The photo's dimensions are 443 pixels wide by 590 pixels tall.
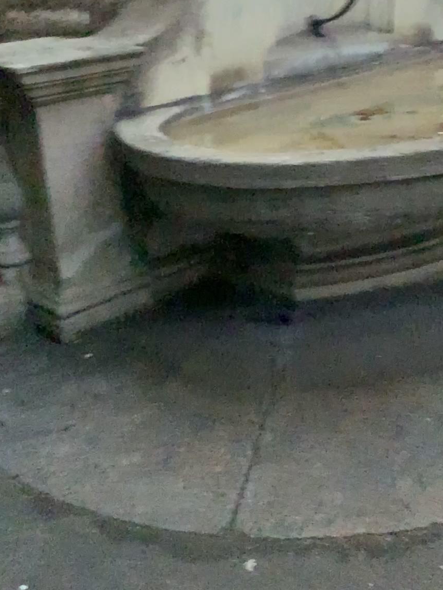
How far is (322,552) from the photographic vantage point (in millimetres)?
2100

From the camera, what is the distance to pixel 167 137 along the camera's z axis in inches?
129

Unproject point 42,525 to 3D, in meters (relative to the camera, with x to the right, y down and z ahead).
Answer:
(-0.46, 0.60, 2.27)

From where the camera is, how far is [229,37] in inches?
135

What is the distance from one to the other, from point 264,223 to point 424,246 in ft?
3.39

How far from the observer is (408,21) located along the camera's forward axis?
13.8 ft

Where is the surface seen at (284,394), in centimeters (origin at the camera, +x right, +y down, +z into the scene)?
(21, 32, 277)

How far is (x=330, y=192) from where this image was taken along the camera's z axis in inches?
100

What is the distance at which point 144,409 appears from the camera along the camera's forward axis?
275 centimetres

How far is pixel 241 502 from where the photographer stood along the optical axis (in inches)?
90.2

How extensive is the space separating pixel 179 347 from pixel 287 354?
417mm

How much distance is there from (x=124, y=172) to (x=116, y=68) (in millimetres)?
409

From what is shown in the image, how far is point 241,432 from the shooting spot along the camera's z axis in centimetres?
258

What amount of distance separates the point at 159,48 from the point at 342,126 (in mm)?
1156

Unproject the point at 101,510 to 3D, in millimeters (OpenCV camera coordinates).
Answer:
(-318, 571, 2310)

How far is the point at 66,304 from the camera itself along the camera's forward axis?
321 centimetres
